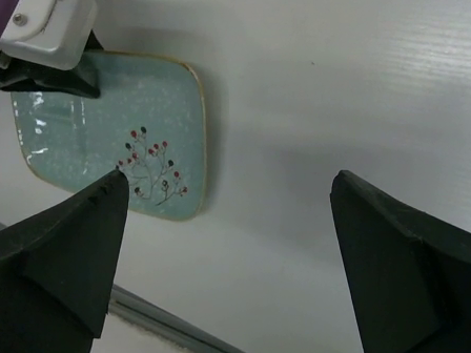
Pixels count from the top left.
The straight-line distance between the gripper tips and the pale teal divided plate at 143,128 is 196 mm.
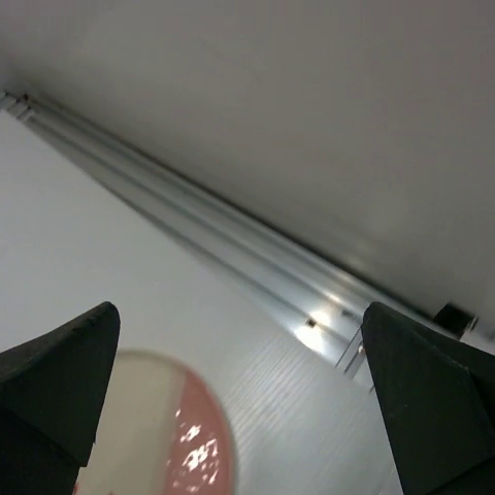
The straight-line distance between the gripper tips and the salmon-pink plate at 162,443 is 278 mm.
